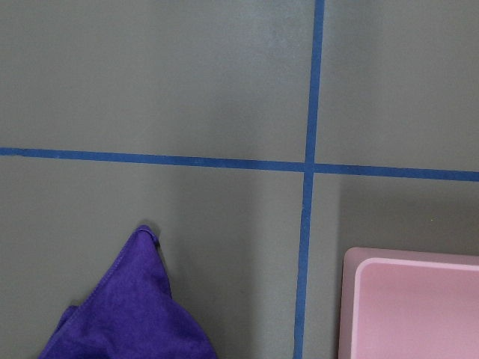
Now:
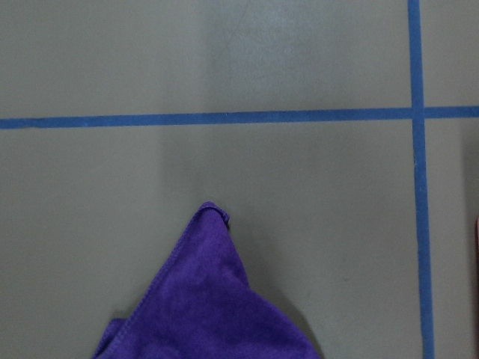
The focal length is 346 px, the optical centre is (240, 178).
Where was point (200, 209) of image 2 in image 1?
[136, 231]
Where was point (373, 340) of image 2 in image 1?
[259, 339]
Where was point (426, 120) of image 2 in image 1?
[315, 173]
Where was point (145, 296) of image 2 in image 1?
[93, 291]
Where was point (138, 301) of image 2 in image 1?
[89, 294]
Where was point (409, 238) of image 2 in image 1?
[293, 265]
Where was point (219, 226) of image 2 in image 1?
[149, 244]
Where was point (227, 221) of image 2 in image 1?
[155, 241]
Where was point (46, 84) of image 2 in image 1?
[31, 122]
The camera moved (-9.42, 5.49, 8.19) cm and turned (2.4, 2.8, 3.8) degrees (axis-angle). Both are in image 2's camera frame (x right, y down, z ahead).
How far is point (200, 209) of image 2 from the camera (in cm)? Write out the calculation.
Same point in image 1: (136, 231)
Lens distortion: small
With the camera's turn undone = (136, 231) rotated by (-2.4, -2.8, -3.8) degrees = (121, 254)
Shift in x = 121 − 200 = -79 px
Pixels from centre = 121 − 240 = -119 px
Depth = (focal length × move right − pixels from centre × move ahead) ÷ shift = (346 × (-9.42) − (-119) × 8.19) ÷ (-79) = (-3259.32 − (-974.61)) ÷ (-79) = -2284.71 ÷ (-79) = 28.9 cm
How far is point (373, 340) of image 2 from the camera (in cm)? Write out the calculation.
Same point in image 1: (259, 339)
Lens distortion: small
With the camera's turn undone = (259, 339) rotated by (-2.4, -2.8, -3.8) degrees = (254, 355)
Shift in x = 254 − 373 = -119 px
Pixels from centre = 254 − 240 = 14 px
Depth = (focal length × move right − pixels from centre × move ahead) ÷ shift = (346 × (-9.42) − 14 × 8.19) ÷ (-119) = (-3259.32 − 114.66) ÷ (-119) = -3373.98 ÷ (-119) = 28.4 cm
